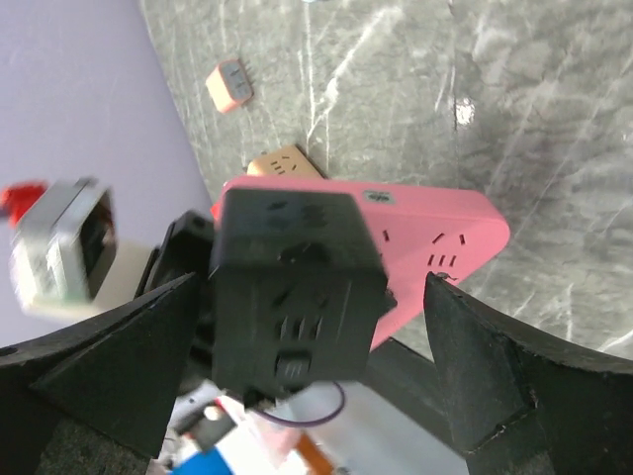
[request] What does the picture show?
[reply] A blurry black cube-shaped object is close to the camera between dark gripper fingers, with a pink slotted object and small blocks on a grey marbled surface behind it.
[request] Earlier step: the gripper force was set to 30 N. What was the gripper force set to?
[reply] 30 N
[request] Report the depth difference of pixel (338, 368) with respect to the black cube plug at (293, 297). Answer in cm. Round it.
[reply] 2 cm.
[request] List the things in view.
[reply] Black cube, pink slotted object, small blocks, gripper fingers, grey surface
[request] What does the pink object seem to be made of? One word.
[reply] Plastic
